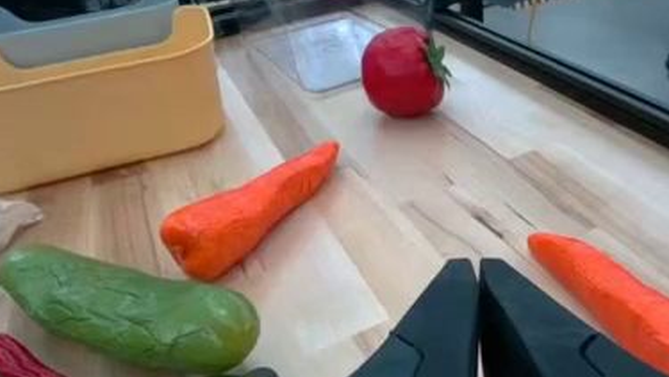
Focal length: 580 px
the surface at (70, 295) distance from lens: 0.285 m
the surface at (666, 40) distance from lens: 2.737 m
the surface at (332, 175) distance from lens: 0.406 m
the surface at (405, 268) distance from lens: 0.312 m
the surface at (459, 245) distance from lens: 0.320 m
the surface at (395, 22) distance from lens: 0.522 m
